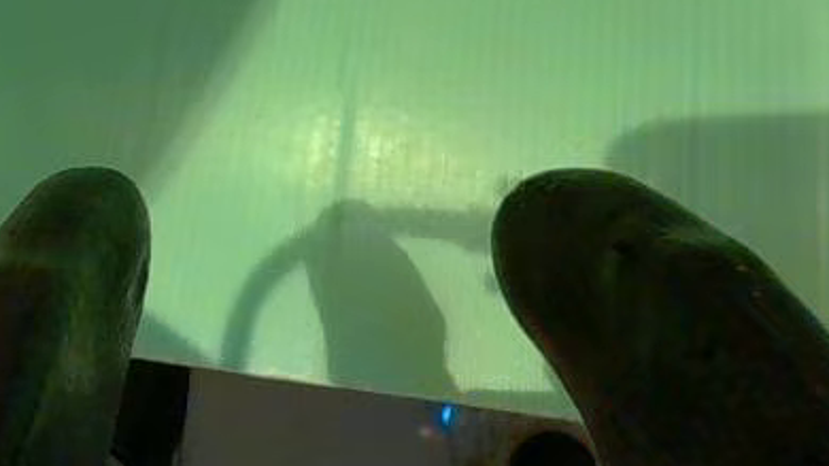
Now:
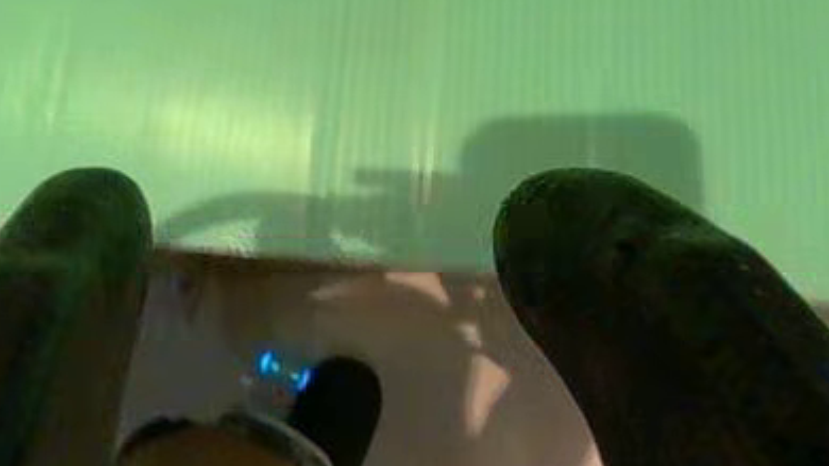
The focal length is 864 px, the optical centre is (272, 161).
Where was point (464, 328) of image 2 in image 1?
hidden
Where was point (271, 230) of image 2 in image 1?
hidden
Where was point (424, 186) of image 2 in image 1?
out of view
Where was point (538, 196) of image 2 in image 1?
on the gripper
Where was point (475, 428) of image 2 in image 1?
out of view
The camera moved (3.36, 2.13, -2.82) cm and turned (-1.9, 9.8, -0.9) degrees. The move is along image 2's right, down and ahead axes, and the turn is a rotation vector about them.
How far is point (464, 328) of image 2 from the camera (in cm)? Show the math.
Match in image 1: hidden, so can't triangulate
Estimated depth ≈ 68.8 cm
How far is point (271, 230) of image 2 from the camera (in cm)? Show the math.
Match in image 1: hidden, so can't triangulate
Estimated depth ≈ 19.6 cm
